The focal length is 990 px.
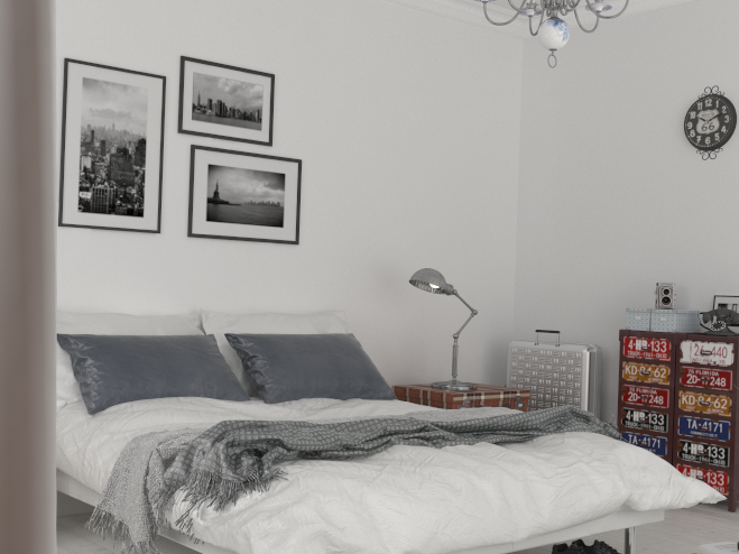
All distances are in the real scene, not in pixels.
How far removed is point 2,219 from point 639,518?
144 inches

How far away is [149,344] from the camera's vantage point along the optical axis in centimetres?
451

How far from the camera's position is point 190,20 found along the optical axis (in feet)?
17.1

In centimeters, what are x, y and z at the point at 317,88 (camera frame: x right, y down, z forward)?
(-30, -110, 577)

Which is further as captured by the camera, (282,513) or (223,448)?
(223,448)

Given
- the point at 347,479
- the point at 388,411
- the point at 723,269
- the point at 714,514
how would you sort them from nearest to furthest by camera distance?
the point at 347,479, the point at 388,411, the point at 714,514, the point at 723,269

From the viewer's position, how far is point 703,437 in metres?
5.46

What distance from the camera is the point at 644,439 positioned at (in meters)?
5.75

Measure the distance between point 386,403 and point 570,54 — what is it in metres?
3.05

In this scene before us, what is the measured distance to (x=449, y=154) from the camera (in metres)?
6.47

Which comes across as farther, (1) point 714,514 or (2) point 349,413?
(1) point 714,514

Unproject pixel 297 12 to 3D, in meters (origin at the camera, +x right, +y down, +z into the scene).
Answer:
(-0.41, -1.50, 5.67)

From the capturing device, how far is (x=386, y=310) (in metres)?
6.13

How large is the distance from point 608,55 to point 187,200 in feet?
9.57

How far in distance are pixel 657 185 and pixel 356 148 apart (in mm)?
1842

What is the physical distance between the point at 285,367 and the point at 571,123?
112 inches

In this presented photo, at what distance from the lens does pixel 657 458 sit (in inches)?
160

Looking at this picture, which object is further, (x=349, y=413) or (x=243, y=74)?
(x=243, y=74)

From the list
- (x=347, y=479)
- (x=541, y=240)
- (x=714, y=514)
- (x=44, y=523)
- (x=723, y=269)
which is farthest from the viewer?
(x=541, y=240)

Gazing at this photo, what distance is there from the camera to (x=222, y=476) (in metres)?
3.12

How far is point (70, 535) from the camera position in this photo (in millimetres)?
4277

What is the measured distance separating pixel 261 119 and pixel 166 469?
2.57 metres

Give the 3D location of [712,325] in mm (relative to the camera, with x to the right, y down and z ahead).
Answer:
(1889, 269, 5515)
